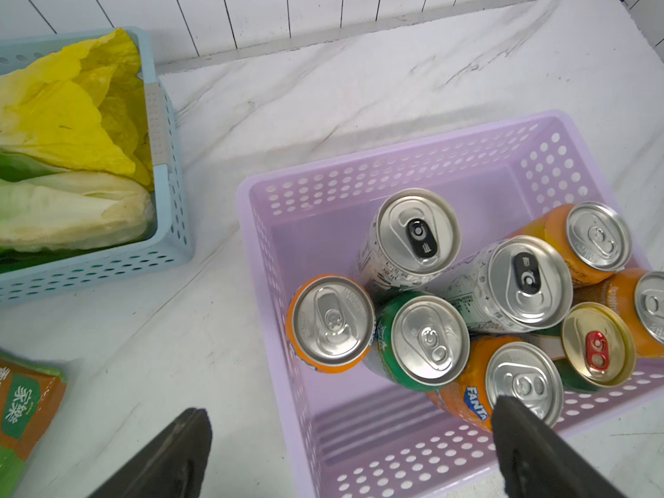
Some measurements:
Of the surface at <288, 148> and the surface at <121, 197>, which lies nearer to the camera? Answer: surface at <121, 197>
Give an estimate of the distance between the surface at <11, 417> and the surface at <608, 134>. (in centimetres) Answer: 70.6
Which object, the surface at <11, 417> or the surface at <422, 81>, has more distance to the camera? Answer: surface at <422, 81>
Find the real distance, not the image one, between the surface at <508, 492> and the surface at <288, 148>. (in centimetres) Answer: 33.0
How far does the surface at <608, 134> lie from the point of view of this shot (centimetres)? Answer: 39.1
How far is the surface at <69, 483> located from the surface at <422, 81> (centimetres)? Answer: 53.4
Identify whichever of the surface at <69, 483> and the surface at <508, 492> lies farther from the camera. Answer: surface at <69, 483>
